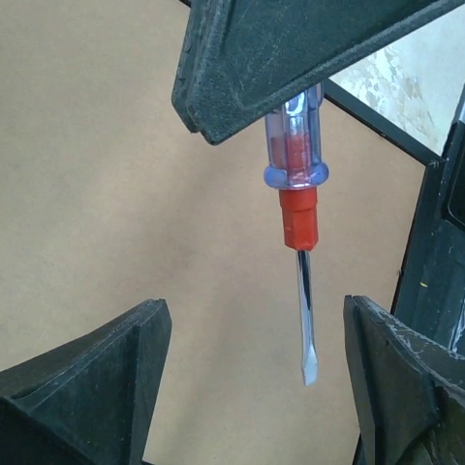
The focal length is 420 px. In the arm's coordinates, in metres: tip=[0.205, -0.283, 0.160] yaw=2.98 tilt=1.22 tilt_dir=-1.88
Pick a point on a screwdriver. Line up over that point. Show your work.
Screwdriver: pixel (297, 173)
Spot straight below the gripper: (188, 343)
Gap right in the image ≈ -0.001 m
Gap up in the image ≈ 0.033 m
Image right, in the arm's axes = (cos(yaw), sin(yaw)) = (cos(2.98), sin(2.98)) = (-0.987, 0.161)
Image up, in the arm's axes = (-sin(yaw), cos(yaw)) = (-0.161, -0.987)
Move = gap right × image right + gap up × image up = -0.001 × (-0.987, 0.161) + 0.033 × (-0.161, -0.987) = (-0.004, -0.033) m
Target = tip + move = (0.205, -0.283) + (-0.004, -0.033) = (0.201, -0.316) m
Length of the move = √((-0.004)² + (-0.033)²) = 0.033 m
Already lined up (within 0.02 m)? 0.033 ≥ 0.02, so no
